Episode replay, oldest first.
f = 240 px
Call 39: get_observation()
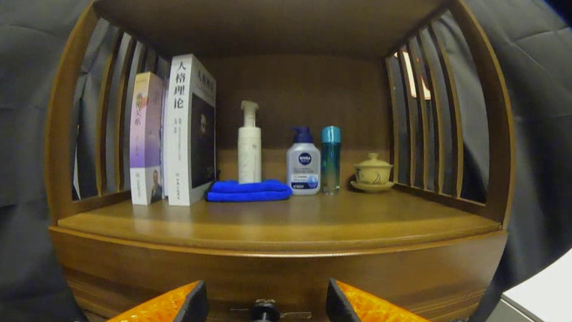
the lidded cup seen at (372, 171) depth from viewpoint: 434 mm
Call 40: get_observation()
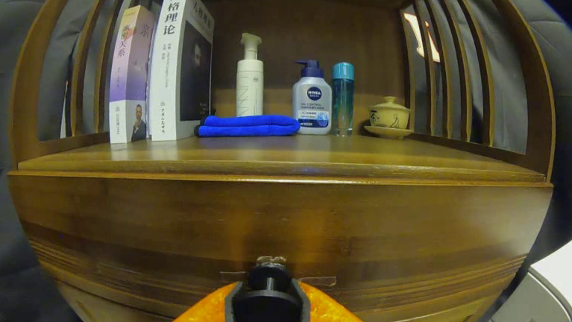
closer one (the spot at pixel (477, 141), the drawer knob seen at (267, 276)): the drawer knob seen at (267, 276)
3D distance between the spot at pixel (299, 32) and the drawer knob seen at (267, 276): 492 mm
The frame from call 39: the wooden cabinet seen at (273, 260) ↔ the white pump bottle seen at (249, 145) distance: 287 mm
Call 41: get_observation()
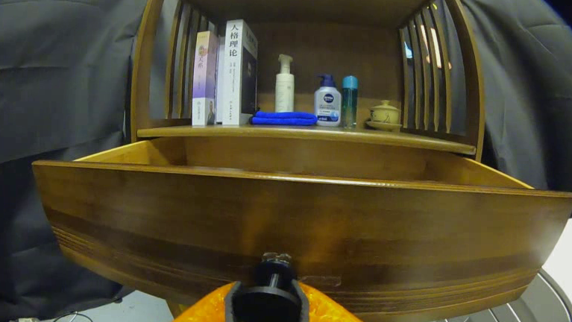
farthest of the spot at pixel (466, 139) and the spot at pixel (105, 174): the spot at pixel (466, 139)
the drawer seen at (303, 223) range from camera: 136 mm
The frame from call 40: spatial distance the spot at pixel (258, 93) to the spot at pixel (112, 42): 262 mm
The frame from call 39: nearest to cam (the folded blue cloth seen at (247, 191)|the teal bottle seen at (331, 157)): the folded blue cloth
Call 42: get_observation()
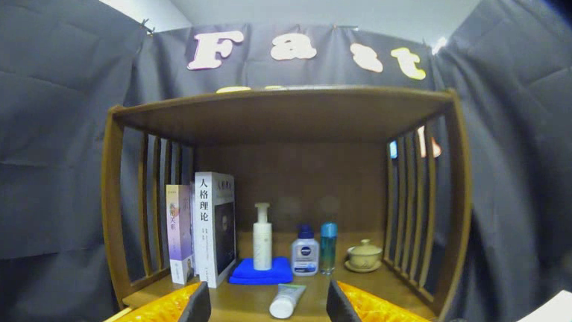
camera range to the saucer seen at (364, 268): 481 mm
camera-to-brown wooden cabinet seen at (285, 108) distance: 374 mm
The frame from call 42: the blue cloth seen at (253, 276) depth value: 442 mm
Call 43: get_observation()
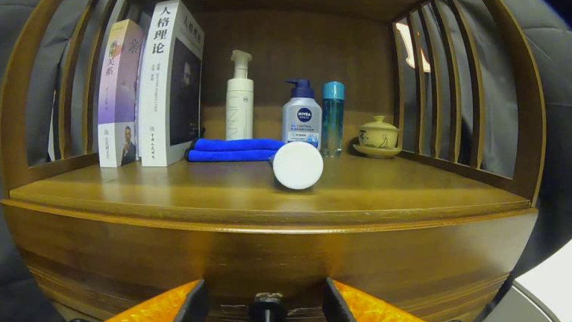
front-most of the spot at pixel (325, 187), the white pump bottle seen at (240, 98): the spot at pixel (325, 187)
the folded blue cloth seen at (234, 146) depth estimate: 313 mm
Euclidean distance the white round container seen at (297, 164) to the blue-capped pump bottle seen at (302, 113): 205 mm
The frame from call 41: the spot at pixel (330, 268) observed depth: 142 mm
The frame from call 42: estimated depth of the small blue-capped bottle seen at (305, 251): 490 mm
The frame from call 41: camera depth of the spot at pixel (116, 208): 149 mm
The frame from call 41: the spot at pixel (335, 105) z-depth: 530 mm
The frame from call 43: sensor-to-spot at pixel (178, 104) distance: 296 mm
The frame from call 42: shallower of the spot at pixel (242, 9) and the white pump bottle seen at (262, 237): the white pump bottle seen at (262, 237)
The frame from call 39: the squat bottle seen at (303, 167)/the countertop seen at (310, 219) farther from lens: the squat bottle
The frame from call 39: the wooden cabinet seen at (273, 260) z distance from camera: 175 mm
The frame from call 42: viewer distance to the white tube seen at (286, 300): 305 mm
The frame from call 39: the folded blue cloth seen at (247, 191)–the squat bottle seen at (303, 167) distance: 111 mm
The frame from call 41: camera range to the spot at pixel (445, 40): 344 mm
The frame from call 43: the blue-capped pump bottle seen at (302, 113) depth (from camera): 360 mm
